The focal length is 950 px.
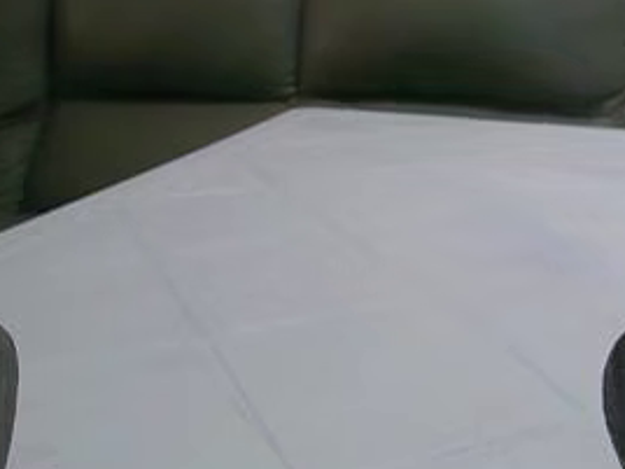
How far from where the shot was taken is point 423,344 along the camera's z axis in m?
0.374

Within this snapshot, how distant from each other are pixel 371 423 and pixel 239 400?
47 millimetres

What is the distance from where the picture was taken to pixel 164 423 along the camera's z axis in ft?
0.992

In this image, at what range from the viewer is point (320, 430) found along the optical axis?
0.993 feet

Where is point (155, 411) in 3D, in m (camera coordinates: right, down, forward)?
(-0.052, 0.059, 0.310)

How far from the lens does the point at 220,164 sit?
678mm

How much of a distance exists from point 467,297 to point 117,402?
17.5cm

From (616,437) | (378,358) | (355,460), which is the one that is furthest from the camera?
(378,358)

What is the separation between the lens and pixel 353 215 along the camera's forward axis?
552 millimetres

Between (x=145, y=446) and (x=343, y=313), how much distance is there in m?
0.137

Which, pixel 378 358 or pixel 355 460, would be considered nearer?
pixel 355 460

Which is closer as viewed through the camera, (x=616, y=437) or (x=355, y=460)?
(x=616, y=437)

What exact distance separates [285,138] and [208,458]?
51.4cm

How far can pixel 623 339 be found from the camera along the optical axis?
101mm

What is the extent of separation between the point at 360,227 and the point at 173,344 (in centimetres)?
18.8

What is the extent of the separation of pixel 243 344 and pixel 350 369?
0.154ft

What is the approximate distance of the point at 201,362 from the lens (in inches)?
13.82

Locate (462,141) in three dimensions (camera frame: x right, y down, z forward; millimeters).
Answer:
(118, -73, 774)

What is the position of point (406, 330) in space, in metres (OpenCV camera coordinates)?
(0.038, 0.039, 0.387)

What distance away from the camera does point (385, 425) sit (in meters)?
0.306

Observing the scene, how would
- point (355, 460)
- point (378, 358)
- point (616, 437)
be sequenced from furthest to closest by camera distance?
point (378, 358) → point (355, 460) → point (616, 437)

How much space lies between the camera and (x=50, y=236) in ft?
1.639

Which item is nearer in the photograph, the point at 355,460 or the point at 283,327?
the point at 355,460
